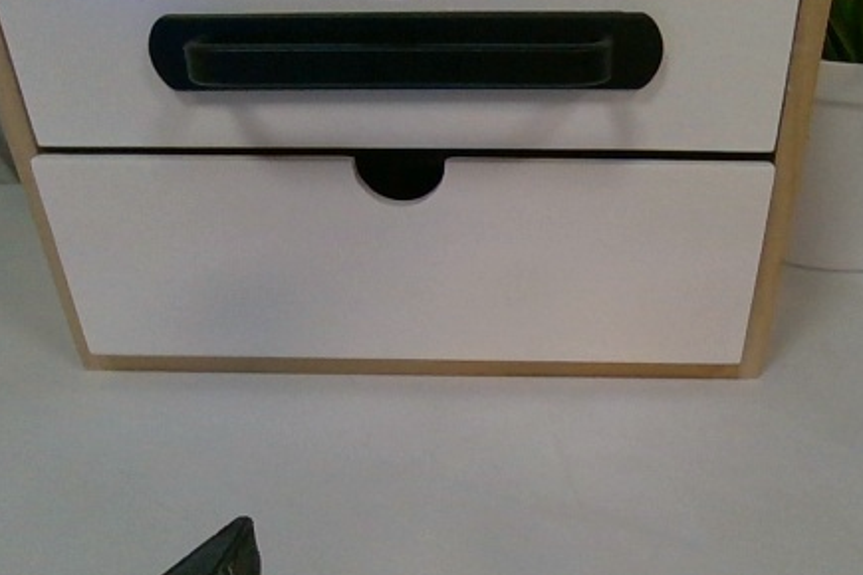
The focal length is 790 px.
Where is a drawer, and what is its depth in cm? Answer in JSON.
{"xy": [78, 8], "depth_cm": 31.1}
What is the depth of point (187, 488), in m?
0.336
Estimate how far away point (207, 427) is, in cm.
37.1
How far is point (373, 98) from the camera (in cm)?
32.3
